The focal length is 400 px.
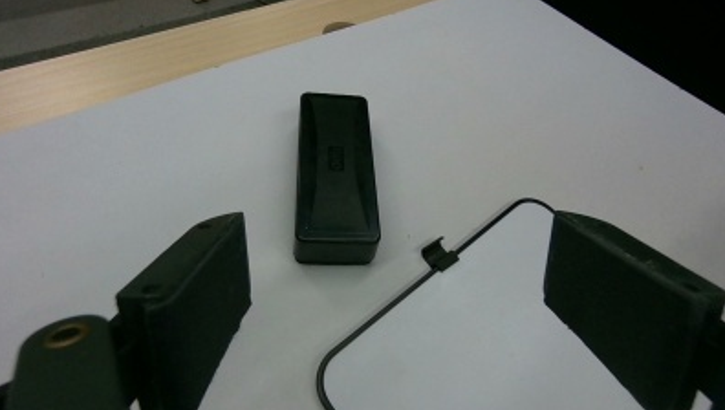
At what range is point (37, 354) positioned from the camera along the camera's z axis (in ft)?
0.187

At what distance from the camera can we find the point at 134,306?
0.063 metres

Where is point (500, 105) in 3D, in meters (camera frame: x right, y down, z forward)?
(0.126, -0.091, 0.361)

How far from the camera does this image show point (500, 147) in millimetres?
327

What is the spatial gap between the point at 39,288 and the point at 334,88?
241 millimetres

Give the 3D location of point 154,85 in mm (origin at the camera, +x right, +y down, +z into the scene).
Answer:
(-174, -100, 333)

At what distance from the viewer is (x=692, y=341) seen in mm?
62

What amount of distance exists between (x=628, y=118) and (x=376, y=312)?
0.329m

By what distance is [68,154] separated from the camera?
0.856ft

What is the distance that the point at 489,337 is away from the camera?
8.92 inches

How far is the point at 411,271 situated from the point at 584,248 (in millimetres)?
169

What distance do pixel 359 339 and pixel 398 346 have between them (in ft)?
0.070

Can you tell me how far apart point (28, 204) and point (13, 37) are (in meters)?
1.210

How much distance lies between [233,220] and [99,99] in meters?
0.301

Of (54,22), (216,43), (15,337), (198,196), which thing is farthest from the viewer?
(54,22)

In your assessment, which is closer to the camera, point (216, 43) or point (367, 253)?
point (367, 253)

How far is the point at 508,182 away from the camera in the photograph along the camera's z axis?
30.5 cm

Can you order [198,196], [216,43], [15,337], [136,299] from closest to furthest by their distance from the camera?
[136,299], [15,337], [198,196], [216,43]

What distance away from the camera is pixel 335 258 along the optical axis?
0.779 feet

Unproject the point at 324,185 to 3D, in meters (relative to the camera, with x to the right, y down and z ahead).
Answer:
(-0.023, -0.012, 0.243)

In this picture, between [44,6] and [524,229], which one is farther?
[44,6]

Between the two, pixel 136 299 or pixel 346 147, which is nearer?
pixel 136 299

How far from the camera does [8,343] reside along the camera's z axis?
0.635ft
